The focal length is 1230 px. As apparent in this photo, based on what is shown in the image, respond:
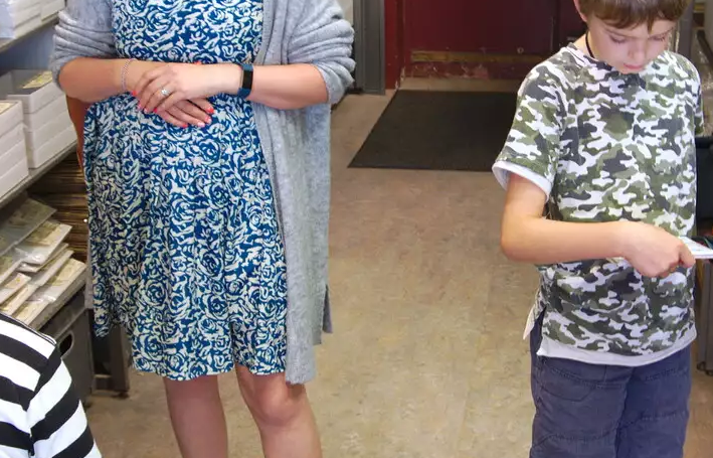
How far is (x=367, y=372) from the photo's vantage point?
368 cm

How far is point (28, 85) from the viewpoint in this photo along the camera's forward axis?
3.39 m

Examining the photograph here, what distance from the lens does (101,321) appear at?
8.27 feet

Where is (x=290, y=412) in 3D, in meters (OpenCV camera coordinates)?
(-0.13, 0.36, 2.48)

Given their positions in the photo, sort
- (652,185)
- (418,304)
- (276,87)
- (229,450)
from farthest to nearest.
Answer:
(418,304) → (229,450) → (276,87) → (652,185)

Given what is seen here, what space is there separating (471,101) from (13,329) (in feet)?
18.6

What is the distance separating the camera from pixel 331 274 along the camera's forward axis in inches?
174

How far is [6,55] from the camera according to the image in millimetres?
3602

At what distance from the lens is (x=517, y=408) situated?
11.3 ft

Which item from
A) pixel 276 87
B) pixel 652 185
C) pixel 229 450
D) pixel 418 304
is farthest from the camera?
pixel 418 304

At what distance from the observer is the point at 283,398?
245 cm

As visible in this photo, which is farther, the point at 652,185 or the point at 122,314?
the point at 122,314

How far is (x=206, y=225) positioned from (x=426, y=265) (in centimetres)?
226

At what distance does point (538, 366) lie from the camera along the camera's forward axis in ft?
6.61

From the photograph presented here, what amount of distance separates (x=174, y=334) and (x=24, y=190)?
132cm

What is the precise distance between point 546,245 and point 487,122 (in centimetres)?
468

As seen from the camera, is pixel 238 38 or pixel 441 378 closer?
pixel 238 38

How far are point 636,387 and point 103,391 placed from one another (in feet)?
6.79

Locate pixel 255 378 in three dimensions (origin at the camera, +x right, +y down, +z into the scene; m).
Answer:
(-0.20, 0.29, 2.44)

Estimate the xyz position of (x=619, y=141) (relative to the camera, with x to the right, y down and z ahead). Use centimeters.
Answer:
(39, -13, 181)

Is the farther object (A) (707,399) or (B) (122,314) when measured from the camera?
(A) (707,399)

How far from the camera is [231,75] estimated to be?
2.19 metres

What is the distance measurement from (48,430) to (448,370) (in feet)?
8.04
